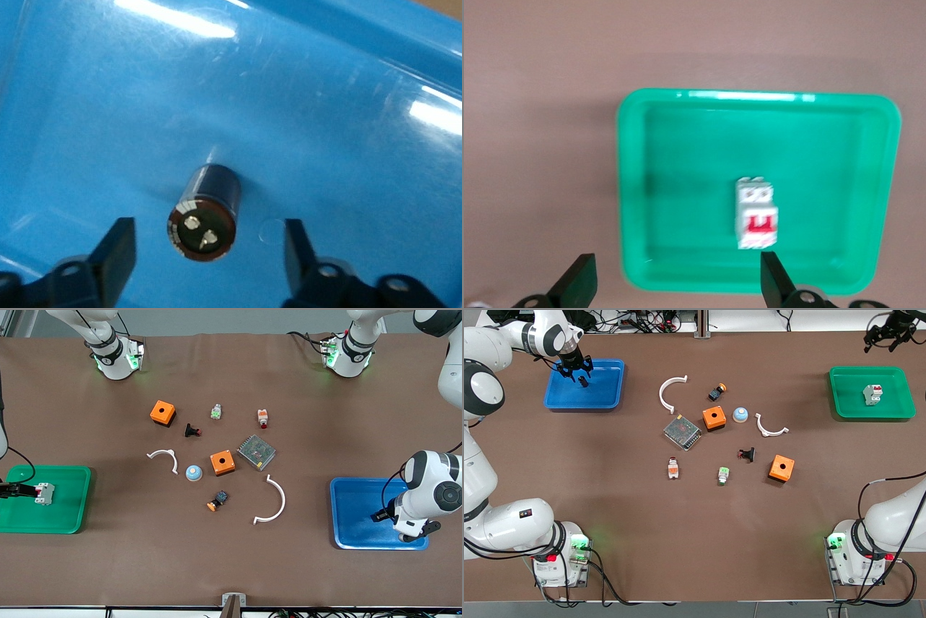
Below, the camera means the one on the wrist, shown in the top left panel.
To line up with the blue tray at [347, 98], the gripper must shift right.
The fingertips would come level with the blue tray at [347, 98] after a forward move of 27 mm.
